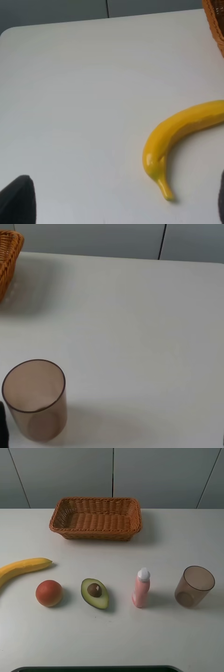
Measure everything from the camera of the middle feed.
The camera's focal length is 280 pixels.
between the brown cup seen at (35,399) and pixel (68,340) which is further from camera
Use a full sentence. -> Of the pair the brown cup seen at (35,399) and pixel (68,340), the one farther out is pixel (68,340).
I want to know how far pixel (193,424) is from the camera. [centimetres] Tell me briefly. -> Pixel (193,424) lies at roughly 38.9 centimetres from the camera.
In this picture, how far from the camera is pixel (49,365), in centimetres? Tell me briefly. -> Measured from the camera, pixel (49,365) is 32.6 centimetres away.
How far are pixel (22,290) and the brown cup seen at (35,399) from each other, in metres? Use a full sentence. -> A straight line from pixel (22,290) to the brown cup seen at (35,399) would be 0.260 metres long.
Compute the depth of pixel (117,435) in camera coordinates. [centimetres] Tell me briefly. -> The range from the camera to pixel (117,435) is 37.1 centimetres.
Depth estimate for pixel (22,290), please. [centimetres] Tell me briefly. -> Pixel (22,290) lies at roughly 55.3 centimetres from the camera.
